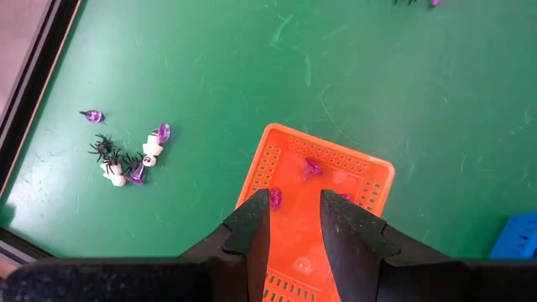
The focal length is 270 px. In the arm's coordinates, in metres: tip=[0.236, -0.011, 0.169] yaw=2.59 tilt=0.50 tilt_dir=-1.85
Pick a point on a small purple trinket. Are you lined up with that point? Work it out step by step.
Small purple trinket: at (277, 191)
Going straight down, the gripper lands at: (306, 193)
Error right in the picture ~ -0.029 m
Error up in the picture ~ 0.002 m
Picture right, in the arm's axes = (cos(yaw), sin(yaw)) = (cos(2.59), sin(2.59)) = (-0.852, 0.524)
Picture up, in the arm's axes = (-sin(yaw), cos(yaw)) = (-0.524, -0.852)
Move = error right * picture right + error up * picture up = -0.029 * (-0.852, 0.524) + 0.002 * (-0.524, -0.852) = (0.024, -0.017) m
Goal = tip + move = (0.236, -0.011) + (0.024, -0.017) = (0.260, -0.028) m
Length of the move = sqrt(0.024**2 + (-0.017)**2) = 0.029 m
Lined up (within 0.02 m)? 0.029 >= 0.02, so no
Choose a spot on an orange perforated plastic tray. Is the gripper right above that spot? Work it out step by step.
Orange perforated plastic tray: at (358, 174)
Going straight down, the gripper lands at: (306, 193)
Error right in the picture ~ 0.051 m
Error up in the picture ~ 0.018 m
Picture right, in the arm's axes = (cos(yaw), sin(yaw)) = (cos(2.59), sin(2.59)) = (-0.852, 0.524)
Picture up, in the arm's axes = (-sin(yaw), cos(yaw)) = (-0.524, -0.852)
Move = error right * picture right + error up * picture up = 0.051 * (-0.852, 0.524) + 0.018 * (-0.524, -0.852) = (-0.053, 0.011) m
Goal = tip + move = (0.236, -0.011) + (-0.053, 0.011) = (0.183, 0.000) m
Length of the move = sqrt((-0.053)**2 + 0.011**2) = 0.054 m
Lined up (within 0.02 m)? 0.054 >= 0.02, so no
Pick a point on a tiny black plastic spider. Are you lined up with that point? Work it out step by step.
Tiny black plastic spider: at (103, 146)
Going straight down, the gripper lands at: (306, 193)
Error right in the picture ~ -0.242 m
Error up in the picture ~ 0.056 m
Picture right, in the arm's axes = (cos(yaw), sin(yaw)) = (cos(2.59), sin(2.59)) = (-0.852, 0.524)
Picture up, in the arm's axes = (-sin(yaw), cos(yaw)) = (-0.524, -0.852)
Move = error right * picture right + error up * picture up = -0.242 * (-0.852, 0.524) + 0.056 * (-0.524, -0.852) = (0.177, -0.175) m
Goal = tip + move = (0.236, -0.011) + (0.177, -0.175) = (0.413, -0.186) m
Length of the move = sqrt(0.177**2 + (-0.175)**2) = 0.249 m
Lined up (within 0.02 m)? 0.249 >= 0.02, so no
